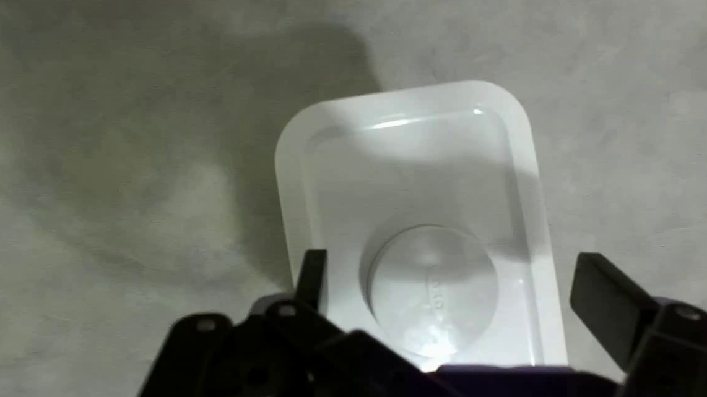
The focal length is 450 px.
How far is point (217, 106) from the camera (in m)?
0.327
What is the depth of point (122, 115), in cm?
32.0
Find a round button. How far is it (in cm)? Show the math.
Position in the image: (433, 280)
Endpoints: (370, 271), (494, 310)
Apparent span = sqrt((494 - 370)**2 + (310 - 271)**2) = 130 px
Actual span ~ 5.2 cm
Distance = focal length * actual span / apparent span = 450 * 5.2 / 130 = 18.0 cm
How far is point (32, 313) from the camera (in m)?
0.318
